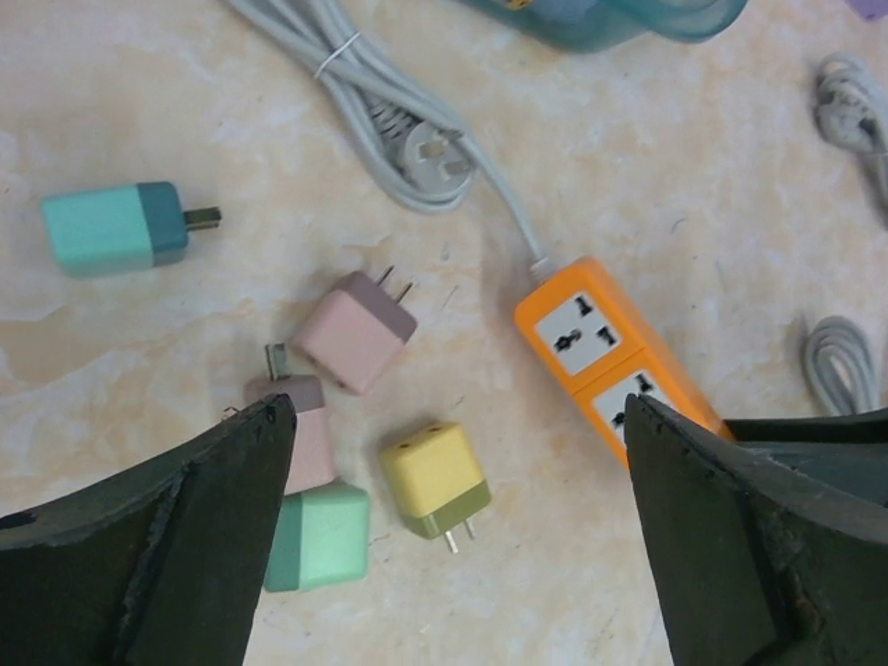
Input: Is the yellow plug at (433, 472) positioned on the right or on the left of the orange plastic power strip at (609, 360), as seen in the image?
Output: Left
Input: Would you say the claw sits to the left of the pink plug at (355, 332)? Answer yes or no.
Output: No
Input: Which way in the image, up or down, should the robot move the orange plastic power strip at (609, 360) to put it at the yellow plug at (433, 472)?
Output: Down
